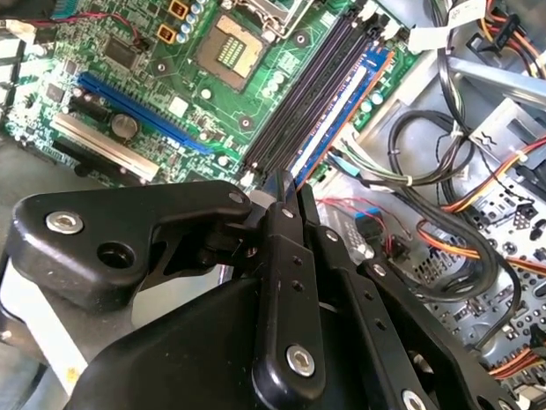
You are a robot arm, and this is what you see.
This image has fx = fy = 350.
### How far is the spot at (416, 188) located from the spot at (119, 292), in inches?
Roughly 12.5 inches

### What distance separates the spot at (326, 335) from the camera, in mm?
Roughly 82 millimetres

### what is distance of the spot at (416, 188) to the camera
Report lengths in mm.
Roughly 333 millimetres

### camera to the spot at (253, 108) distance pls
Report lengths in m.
Roughly 0.279 metres

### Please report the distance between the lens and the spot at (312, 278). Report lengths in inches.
Roughly 3.5 inches

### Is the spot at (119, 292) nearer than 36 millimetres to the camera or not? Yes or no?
No

